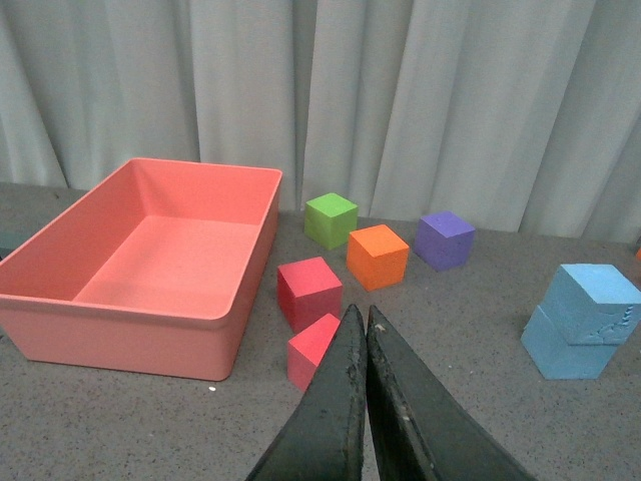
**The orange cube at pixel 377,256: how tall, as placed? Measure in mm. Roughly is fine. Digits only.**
62

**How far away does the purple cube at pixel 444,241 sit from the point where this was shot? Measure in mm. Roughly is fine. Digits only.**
577

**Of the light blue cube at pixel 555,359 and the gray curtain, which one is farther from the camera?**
gray curtain

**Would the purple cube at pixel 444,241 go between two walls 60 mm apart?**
no

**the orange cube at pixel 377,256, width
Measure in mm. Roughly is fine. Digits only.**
91

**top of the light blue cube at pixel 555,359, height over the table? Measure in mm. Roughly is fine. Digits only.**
49

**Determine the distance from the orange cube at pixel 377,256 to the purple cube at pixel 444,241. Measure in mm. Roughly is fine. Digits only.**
120

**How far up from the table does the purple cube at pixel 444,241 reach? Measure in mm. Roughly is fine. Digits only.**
62

